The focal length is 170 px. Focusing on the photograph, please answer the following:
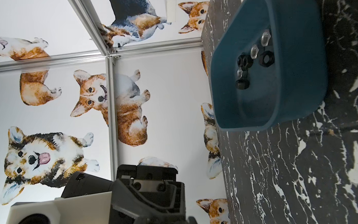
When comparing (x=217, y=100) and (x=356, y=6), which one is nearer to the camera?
(x=356, y=6)

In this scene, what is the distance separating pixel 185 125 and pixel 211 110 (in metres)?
0.129

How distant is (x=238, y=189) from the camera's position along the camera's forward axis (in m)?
0.486

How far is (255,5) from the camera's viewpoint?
25.6 centimetres

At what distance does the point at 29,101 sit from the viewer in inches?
28.93

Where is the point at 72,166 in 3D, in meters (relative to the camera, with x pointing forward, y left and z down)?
(0.676, 0.448, 0.213)

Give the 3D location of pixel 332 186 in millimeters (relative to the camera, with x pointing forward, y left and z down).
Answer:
(211, -180, 83)

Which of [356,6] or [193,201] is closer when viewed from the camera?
[356,6]

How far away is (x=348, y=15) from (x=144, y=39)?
2.285ft

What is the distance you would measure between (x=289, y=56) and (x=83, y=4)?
2.081 feet

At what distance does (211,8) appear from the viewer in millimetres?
610

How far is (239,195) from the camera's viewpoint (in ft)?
1.603

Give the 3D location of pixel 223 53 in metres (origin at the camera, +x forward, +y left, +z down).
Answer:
(0.403, -0.098, -0.120)

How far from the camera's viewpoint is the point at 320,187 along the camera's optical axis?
0.226 metres

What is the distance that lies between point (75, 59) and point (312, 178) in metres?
0.898

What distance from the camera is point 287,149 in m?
0.281

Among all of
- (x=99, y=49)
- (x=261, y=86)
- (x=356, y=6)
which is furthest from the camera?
(x=99, y=49)

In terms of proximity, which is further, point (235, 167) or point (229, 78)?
point (235, 167)

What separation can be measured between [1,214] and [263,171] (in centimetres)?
97.0

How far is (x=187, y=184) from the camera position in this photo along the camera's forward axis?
677 millimetres

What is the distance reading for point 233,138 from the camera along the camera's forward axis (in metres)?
0.496

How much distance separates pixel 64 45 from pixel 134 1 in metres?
0.369

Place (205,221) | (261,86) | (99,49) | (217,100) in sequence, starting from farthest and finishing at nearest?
(99,49), (205,221), (217,100), (261,86)
